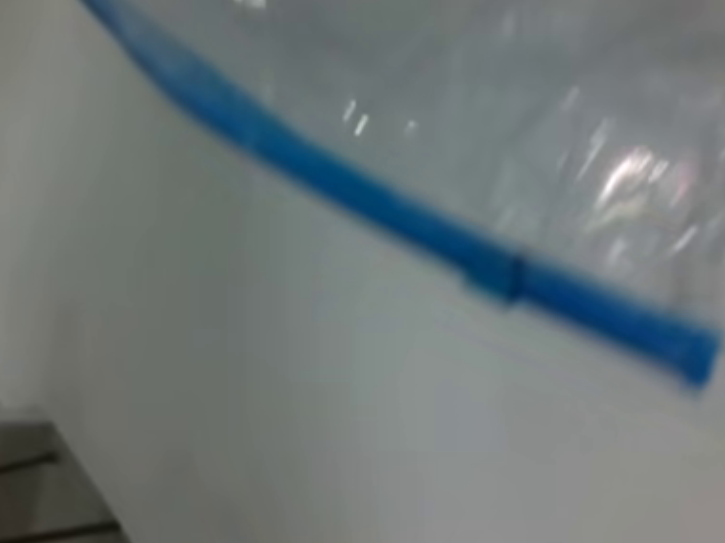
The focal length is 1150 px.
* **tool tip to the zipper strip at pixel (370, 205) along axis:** 9in
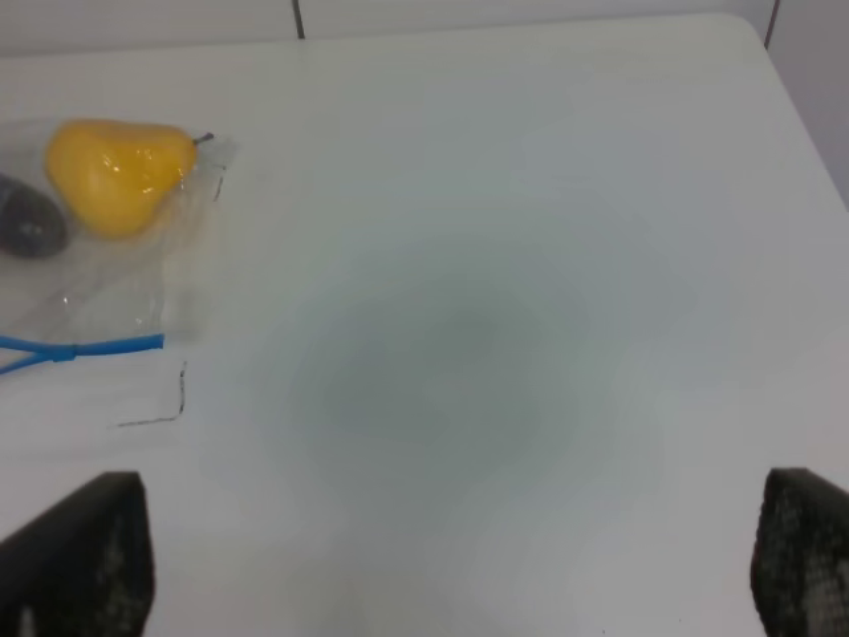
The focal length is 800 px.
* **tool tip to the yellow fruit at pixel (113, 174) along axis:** 16in
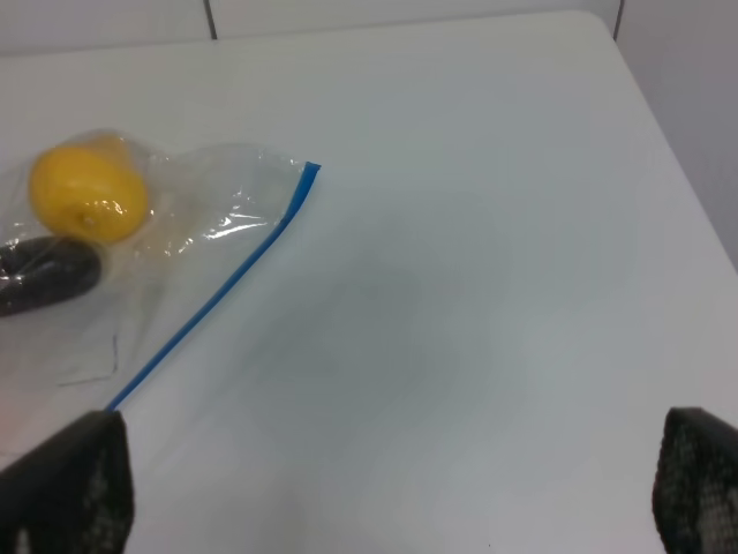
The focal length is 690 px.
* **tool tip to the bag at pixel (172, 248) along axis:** 15in
